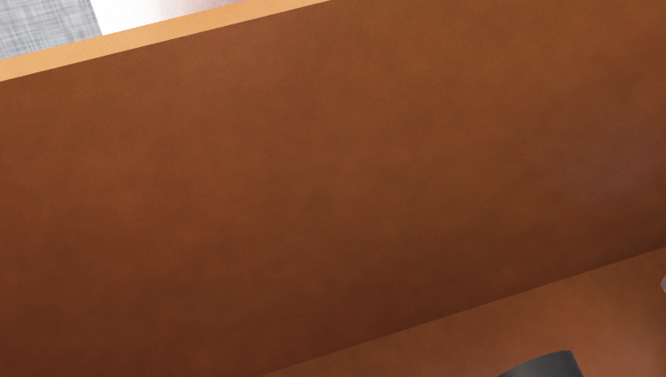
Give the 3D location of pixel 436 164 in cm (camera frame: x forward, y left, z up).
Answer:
(29.5, -3.8, 0.9)

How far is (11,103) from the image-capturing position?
0.694 ft

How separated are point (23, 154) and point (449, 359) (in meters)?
0.234

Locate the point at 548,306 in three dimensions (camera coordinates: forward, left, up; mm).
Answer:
(403, -107, -59)

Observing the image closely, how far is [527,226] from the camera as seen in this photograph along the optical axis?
355 millimetres

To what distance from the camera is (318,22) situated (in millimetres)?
224

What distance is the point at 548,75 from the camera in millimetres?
275

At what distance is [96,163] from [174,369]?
14.4cm

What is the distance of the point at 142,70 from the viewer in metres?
0.217

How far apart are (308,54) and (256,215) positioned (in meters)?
0.074

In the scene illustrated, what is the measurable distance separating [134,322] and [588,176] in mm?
194

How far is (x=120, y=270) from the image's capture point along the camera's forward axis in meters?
0.284

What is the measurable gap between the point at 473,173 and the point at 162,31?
5.55 inches

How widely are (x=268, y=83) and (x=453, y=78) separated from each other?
0.206 ft

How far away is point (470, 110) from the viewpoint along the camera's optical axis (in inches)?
10.89

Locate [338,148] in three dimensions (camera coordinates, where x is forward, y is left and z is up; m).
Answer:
(0.270, -0.002, 0.013)

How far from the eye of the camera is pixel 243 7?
0.218 metres

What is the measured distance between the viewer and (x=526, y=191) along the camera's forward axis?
331mm
